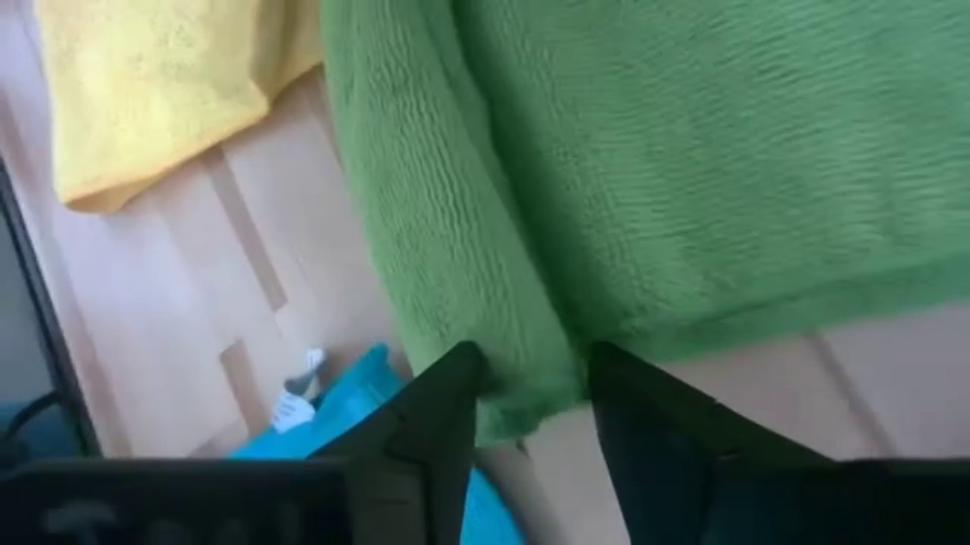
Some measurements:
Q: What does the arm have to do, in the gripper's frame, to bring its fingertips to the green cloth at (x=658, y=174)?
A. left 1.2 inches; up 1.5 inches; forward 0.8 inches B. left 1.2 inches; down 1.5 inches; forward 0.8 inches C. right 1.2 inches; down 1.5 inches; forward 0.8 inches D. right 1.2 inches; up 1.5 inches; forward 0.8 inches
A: D
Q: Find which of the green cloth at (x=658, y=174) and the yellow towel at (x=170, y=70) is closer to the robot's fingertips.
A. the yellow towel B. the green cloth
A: B
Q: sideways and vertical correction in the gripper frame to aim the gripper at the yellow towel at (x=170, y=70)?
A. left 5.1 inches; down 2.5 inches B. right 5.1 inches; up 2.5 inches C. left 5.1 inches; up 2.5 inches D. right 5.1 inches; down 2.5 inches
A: C
